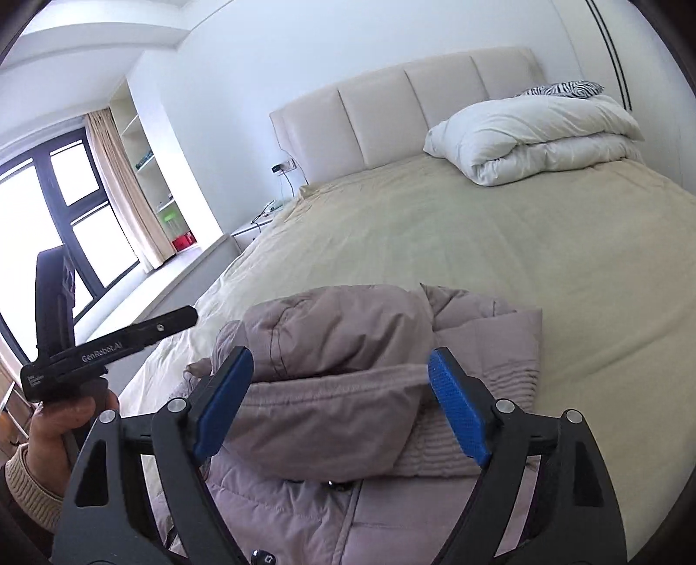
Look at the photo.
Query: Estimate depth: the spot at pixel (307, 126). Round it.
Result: The distance between the lens and the spot at pixel (307, 126) is 157 centimeters.
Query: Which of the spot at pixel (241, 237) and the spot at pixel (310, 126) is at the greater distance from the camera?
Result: Given the spot at pixel (241, 237) and the spot at pixel (310, 126), the farther one from the lens is the spot at pixel (241, 237).
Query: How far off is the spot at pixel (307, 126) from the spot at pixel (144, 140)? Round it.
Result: The spot at pixel (307, 126) lies at a distance from the spot at pixel (144, 140) of about 182 centimeters.
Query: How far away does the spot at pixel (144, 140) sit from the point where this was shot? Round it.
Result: The spot at pixel (144, 140) appears at a camera distance of 188 centimeters.
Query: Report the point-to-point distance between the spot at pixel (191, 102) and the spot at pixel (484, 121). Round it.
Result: As the crow flies, the spot at pixel (191, 102) to the spot at pixel (484, 121) is 214 centimeters.
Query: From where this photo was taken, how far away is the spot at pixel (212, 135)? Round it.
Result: The distance between the lens and the spot at pixel (212, 135) is 180 centimeters.
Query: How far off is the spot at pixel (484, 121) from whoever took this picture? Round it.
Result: The range from the camera to the spot at pixel (484, 121) is 69 centimeters.
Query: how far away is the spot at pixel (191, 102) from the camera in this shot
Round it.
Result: As far as I can tell, the spot at pixel (191, 102) is 158 centimeters from the camera.
